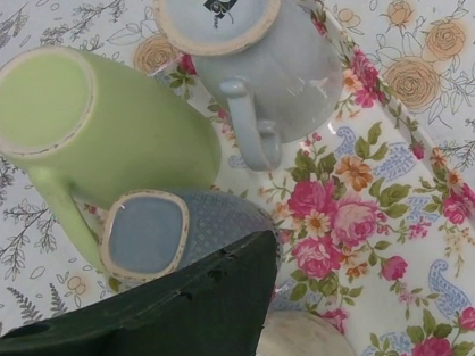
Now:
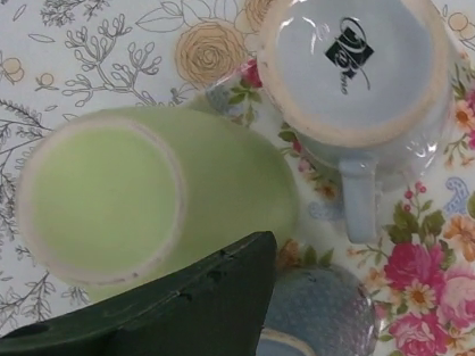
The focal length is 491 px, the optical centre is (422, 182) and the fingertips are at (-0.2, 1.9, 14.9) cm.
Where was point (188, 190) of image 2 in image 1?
[98, 90]
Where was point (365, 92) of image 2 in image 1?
[230, 26]
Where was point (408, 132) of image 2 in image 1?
[264, 54]
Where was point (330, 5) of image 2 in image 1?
out of view
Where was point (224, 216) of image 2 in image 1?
[143, 135]
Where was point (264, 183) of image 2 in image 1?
[185, 132]
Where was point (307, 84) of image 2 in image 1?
[189, 23]
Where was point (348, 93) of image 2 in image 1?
[218, 28]
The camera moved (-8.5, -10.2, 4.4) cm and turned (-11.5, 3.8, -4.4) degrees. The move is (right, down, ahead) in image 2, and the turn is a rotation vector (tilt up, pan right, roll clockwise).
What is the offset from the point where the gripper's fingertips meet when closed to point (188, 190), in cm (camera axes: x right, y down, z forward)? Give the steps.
In image 1: (98, 90)
Lens distortion: small
Without the rotation = (98, 90) rotated by (11.5, -3.8, 4.4) degrees = (37, -55)
Parallax in y = -55 - 190 = -245 px
Pixels from centre = -55 - 182 = -237 px
Depth = (focal length * move down - pixels from centre * move ahead) / parallax = (491 * (-10.2) - (-237) * 4.4) / (-245) = (-5008.2 - (-1042.8)) / (-245) = -3965.4 / (-245) = 16.2 cm
Right of the camera = (x - centre x) * depth / focal length = (188 - 422) * 16.2 / 491 = -7.7 cm
Down from the camera = (y - centre y) * depth / focal length = (190 - 182) * 16.2 / 491 = 0.3 cm
From the fingertips = (right, down, depth) - fingertips = (-7.7, 0.3, 16.2) - (-0.2, 1.9, 14.9) = (-7.5, -1.6, 1.3) cm
Between the fingers? no
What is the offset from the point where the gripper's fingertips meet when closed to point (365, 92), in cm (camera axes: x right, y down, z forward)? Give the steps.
In image 1: (230, 26)
Lens distortion: small
Without the rotation = (230, 26) rotated by (11.5, -3.8, 4.4) degrees = (189, -117)
Parallax in y = -117 - 92 = -209 px
Pixels from centre = -117 - 182 = -299 px
Depth = (focal length * move down - pixels from centre * move ahead) / parallax = (491 * (-10.2) - (-299) * 4.4) / (-209) = (-5008.2 - (-1315.6)) / (-209) = -3692.6 / (-209) = 17.7 cm
Right of the camera = (x - centre x) * depth / focal length = (365 - 422) * 17.7 / 491 = -2.1 cm
Down from the camera = (y - centre y) * depth / focal length = (92 - 182) * 17.7 / 491 = -3.2 cm
From the fingertips = (right, down, depth) - fingertips = (-2.1, -3.2, 17.7) - (-0.2, 1.9, 14.9) = (-1.9, -5.1, 2.8) cm
Between the fingers? no
